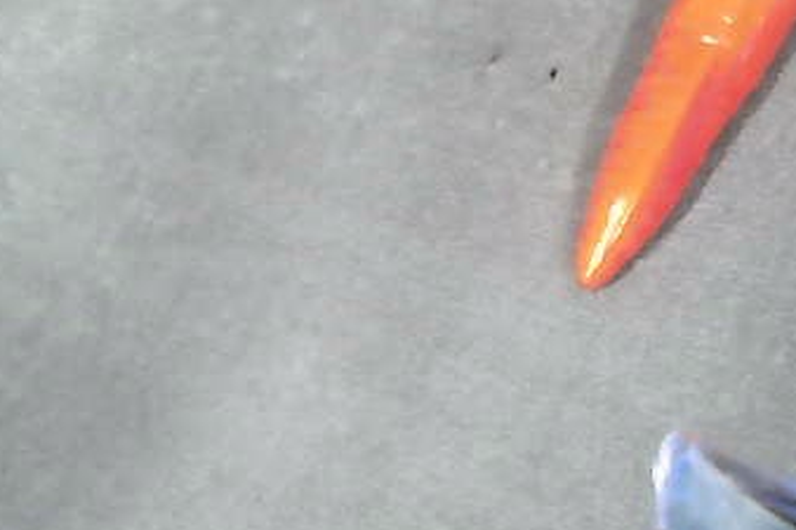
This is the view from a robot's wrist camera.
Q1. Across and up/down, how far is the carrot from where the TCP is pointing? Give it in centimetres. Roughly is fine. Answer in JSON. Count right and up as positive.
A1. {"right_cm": 14, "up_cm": 2}

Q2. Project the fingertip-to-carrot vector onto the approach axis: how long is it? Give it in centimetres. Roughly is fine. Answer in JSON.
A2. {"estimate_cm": 24}

